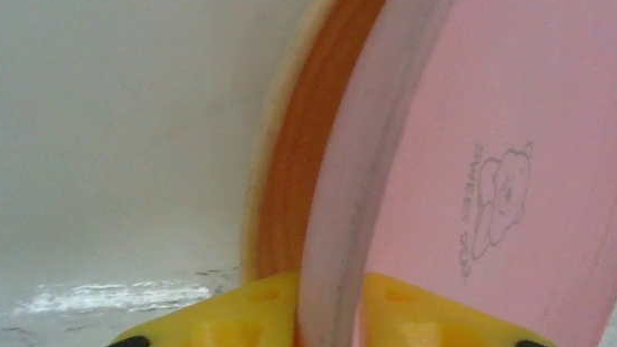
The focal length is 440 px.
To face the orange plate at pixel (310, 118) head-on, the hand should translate 0.7 centimeters to the left and 2.6 centimeters up.
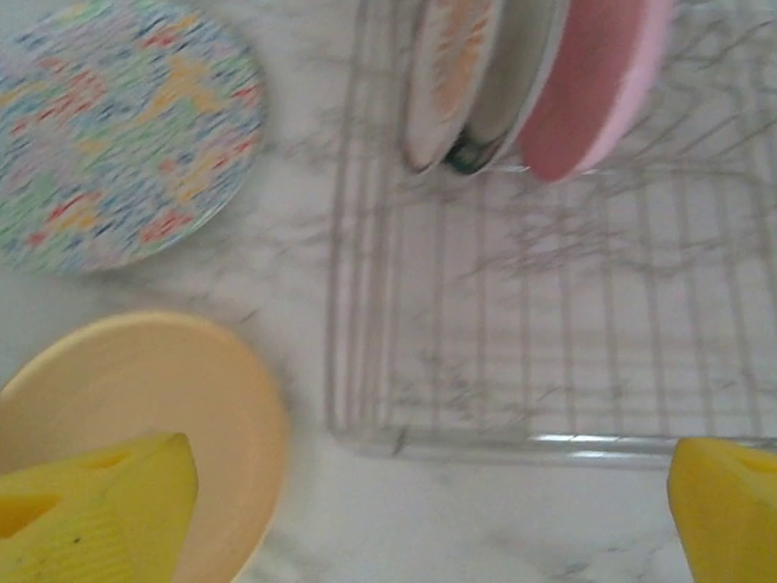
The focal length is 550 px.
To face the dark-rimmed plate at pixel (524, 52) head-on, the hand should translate 5.0 centimeters to the right and 4.6 centimeters up.
